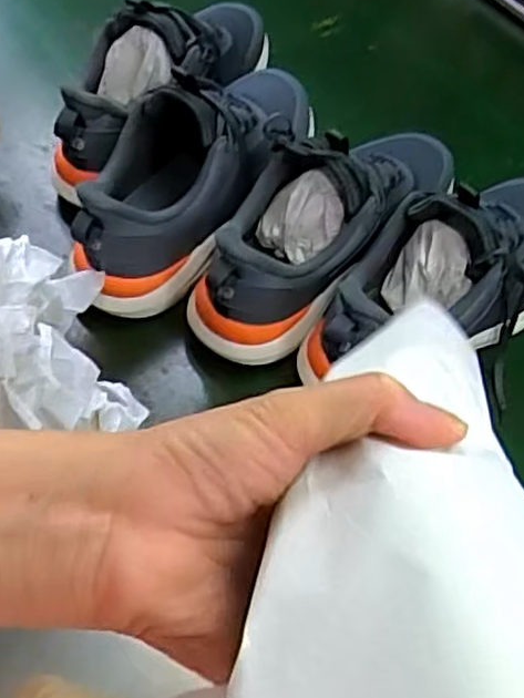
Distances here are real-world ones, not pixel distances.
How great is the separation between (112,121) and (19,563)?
510 mm

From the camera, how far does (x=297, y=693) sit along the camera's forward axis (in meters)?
0.176

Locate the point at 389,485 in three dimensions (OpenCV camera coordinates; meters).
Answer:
(0.036, 0.039, 0.213)

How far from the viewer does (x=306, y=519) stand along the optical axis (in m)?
0.218

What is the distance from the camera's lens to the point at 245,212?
607mm

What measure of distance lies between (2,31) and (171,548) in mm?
882

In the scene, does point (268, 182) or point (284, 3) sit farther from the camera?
point (284, 3)

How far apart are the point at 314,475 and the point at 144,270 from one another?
416 mm

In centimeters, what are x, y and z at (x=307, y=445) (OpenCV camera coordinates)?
(1.4, 3.0, 23.1)

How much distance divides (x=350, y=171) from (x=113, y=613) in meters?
0.433

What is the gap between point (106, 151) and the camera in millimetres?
666

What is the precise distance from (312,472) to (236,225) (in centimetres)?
37.9

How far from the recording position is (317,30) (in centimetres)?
97.5

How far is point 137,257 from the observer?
608 millimetres

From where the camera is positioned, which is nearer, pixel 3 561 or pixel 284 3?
pixel 3 561

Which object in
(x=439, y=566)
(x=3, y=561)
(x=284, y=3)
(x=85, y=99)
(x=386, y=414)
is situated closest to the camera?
(x=439, y=566)

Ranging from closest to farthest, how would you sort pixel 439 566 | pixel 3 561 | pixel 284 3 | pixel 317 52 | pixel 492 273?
pixel 439 566
pixel 3 561
pixel 492 273
pixel 317 52
pixel 284 3

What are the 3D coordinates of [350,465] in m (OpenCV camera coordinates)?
(0.027, 0.036, 0.231)

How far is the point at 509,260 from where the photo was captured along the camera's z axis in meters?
0.585

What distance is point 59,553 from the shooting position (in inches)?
8.20

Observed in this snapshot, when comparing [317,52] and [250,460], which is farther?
[317,52]

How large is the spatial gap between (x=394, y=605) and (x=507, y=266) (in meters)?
0.452

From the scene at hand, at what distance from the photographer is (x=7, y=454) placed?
0.222 m
